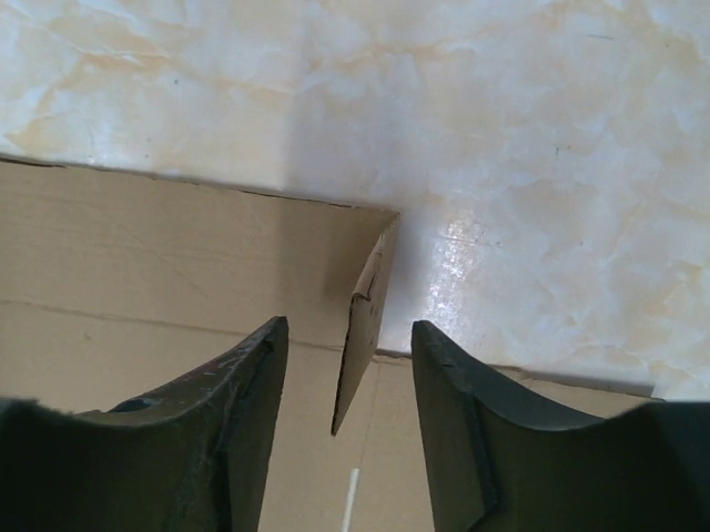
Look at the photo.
Input: How far does the camera sit from point (274,449)?
a: 95 cm b: 20 cm c: 9 cm d: 44 cm
Output: b: 20 cm
Input: Is point (337,68) nearer than 8 cm to the camera or not?
a: Yes b: No
Output: b: No
Input: Where along the depth axis is point (695,391), counting from the camera?
a: 19 cm b: 9 cm
Output: a: 19 cm
Input: Depth reading at point (416,37)?
a: 15 cm b: 6 cm c: 10 cm d: 4 cm
Output: a: 15 cm
Input: By how much does the camera's distance to point (110,266) exceed its distance to point (247,492)?
a: 8 cm b: 5 cm c: 3 cm
Output: a: 8 cm
Input: Quick check: how far is point (274,449) from point (285,255)?
a: 9 cm b: 5 cm
Output: a: 9 cm
